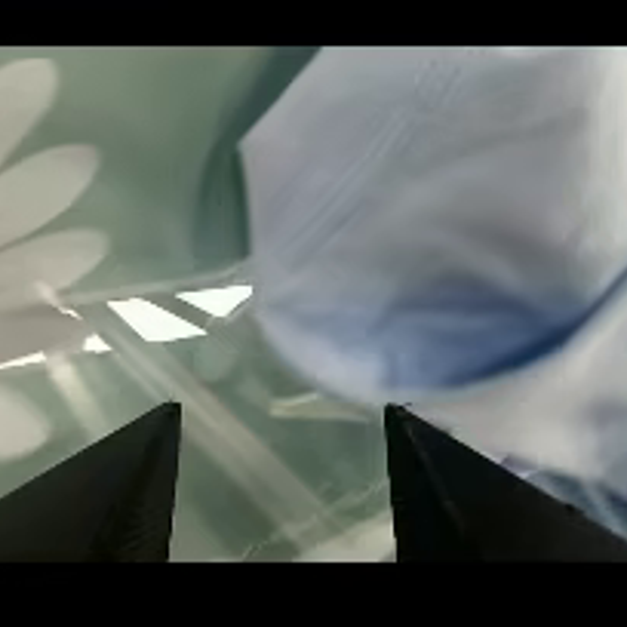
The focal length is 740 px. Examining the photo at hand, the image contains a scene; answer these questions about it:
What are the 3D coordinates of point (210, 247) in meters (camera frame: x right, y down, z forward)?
(-0.027, -0.017, 0.191)

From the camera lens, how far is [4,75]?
0.445 feet

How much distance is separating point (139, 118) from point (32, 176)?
0.089 feet

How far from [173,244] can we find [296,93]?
4.9cm

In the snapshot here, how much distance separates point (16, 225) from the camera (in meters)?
0.149

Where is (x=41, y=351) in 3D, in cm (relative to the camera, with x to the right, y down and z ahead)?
(-6.2, 0.9, 16.8)

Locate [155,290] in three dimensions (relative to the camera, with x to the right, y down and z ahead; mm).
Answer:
(-40, -6, 185)

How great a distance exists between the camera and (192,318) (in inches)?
7.79

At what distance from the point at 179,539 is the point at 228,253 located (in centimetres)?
10.1

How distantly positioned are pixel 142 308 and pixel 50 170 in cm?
4.6

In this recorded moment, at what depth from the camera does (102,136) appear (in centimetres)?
15.5

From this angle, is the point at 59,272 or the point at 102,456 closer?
the point at 102,456

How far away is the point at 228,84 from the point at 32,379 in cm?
8.3

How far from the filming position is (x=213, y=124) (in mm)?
175

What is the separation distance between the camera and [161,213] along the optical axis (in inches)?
6.90

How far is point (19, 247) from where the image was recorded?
0.497 feet

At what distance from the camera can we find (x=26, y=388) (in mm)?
169

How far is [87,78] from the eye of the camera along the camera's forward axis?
0.148 meters

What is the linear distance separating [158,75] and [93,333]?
0.062m
